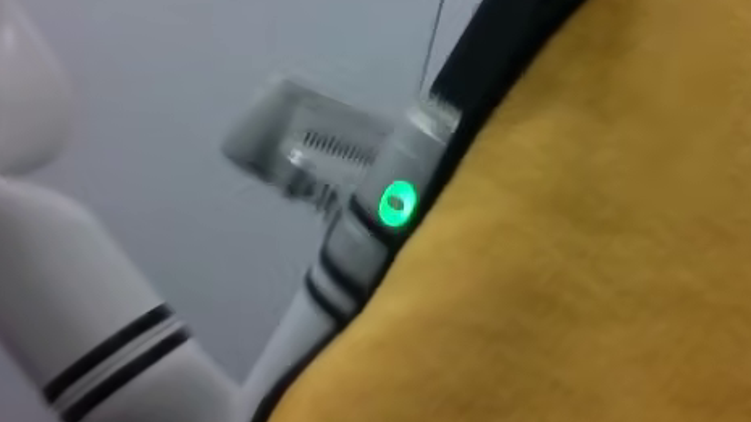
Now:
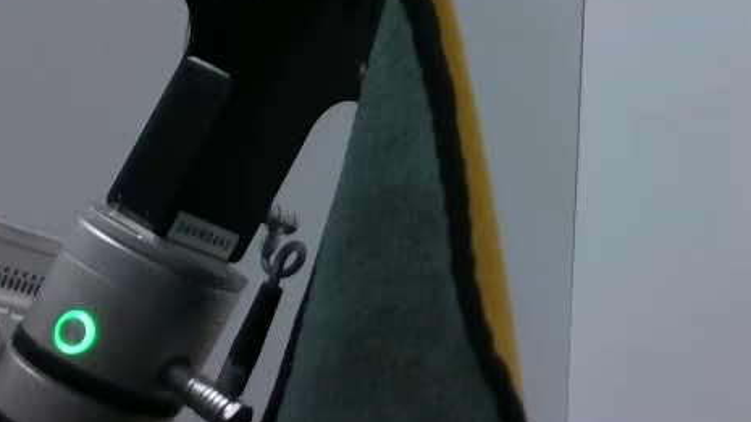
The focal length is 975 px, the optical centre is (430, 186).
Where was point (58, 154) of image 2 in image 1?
[323, 33]
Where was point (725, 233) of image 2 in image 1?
out of view
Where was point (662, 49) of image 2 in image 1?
out of view
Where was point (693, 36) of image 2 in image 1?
out of view
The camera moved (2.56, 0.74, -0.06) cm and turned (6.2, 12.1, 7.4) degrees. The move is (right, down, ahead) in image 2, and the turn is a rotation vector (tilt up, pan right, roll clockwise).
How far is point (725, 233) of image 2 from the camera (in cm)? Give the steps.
In image 1: out of view, so can't triangulate
Depth by eye ≈ 84.9 cm
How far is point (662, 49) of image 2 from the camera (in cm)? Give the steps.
In image 1: out of view, so can't triangulate
Depth by eye ≈ 97.6 cm
